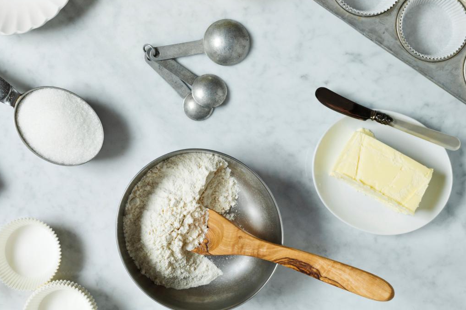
Camera distance of the butter knife? Answer: 65.5 centimetres
Where along the depth axis is the wooden spoon @ (291, 258), counting from the camera? Answer: 61.1 centimetres
Camera distance of the spot at (345, 110)? Answer: 65.9 centimetres
Work out how far the spot at (455, 5) is from the camera's viewpoint. Answer: 65.4 centimetres
what depth is the spot at (372, 191) at Answer: 64.7 centimetres
How far apart are the butter knife @ (383, 119) and the wooden spoon @ (291, 258) in real space, point to point? Answer: 16.9 centimetres
